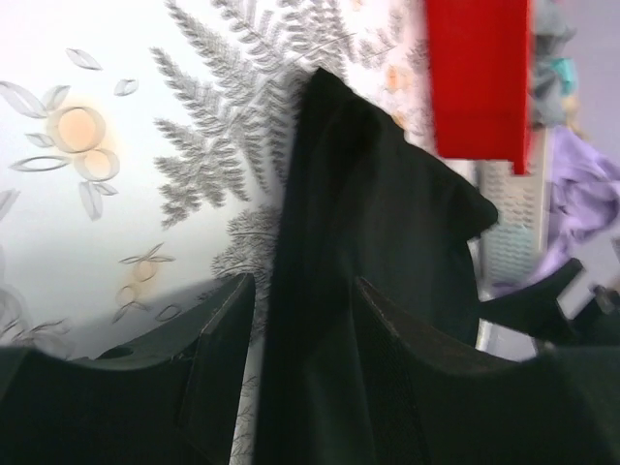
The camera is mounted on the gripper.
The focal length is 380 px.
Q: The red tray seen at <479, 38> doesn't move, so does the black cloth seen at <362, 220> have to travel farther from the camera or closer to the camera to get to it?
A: farther
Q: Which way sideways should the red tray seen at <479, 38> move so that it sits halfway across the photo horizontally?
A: left
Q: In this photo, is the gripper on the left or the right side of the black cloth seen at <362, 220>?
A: left
